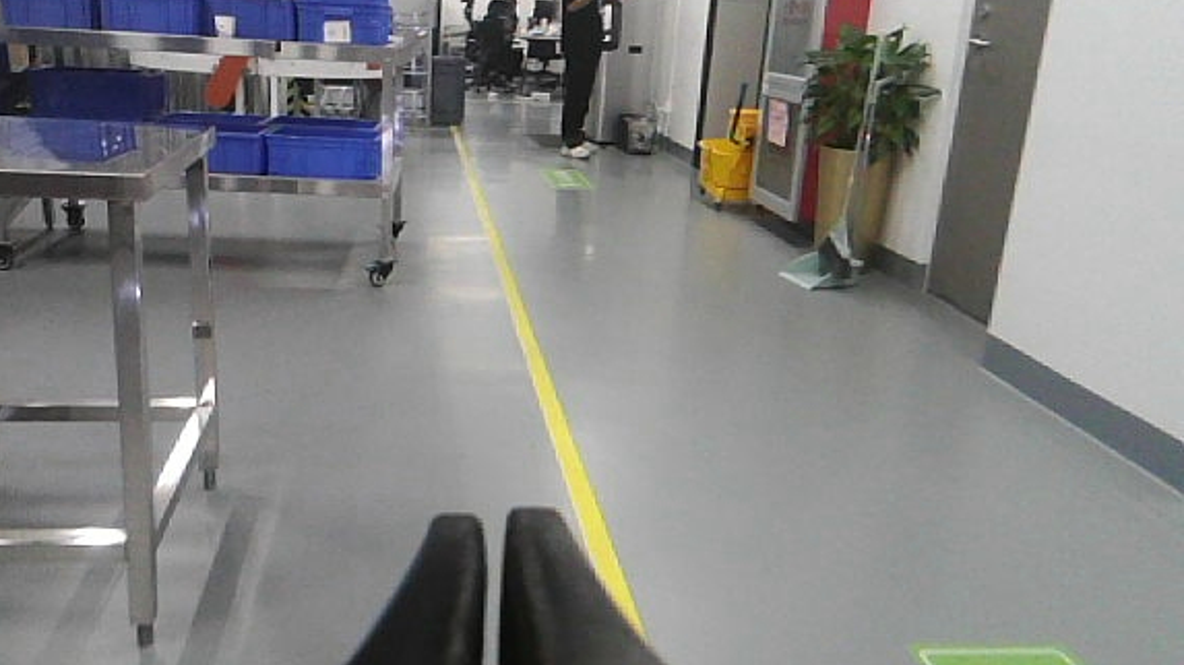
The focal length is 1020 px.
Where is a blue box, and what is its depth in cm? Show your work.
Position in the image: (131, 9)
Edges: (99, 9), (202, 13)
Apparent size = √((202 − 99)² + (13 − 9)²) = 103 px
True size ≈ 37.3 cm
Distance = focal length × true size ÷ apparent size = 1020 × 37.3 ÷ 103 = 369.4 cm
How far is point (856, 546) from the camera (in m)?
2.110
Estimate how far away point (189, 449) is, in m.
1.960
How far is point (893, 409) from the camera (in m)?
2.876
